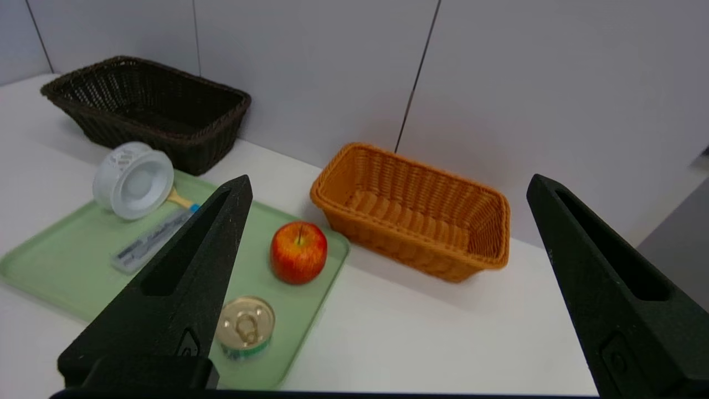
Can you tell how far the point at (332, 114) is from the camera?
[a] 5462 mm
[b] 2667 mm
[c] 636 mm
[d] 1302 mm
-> [c]
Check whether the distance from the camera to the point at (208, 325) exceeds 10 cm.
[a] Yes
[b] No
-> [b]
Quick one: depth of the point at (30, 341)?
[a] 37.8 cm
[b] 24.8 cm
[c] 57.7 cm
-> [a]
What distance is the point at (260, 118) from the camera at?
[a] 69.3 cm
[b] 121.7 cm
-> [a]
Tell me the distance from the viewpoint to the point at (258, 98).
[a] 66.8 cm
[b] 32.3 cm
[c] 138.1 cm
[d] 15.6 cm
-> [a]
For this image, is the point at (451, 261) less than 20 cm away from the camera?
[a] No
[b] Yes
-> [a]
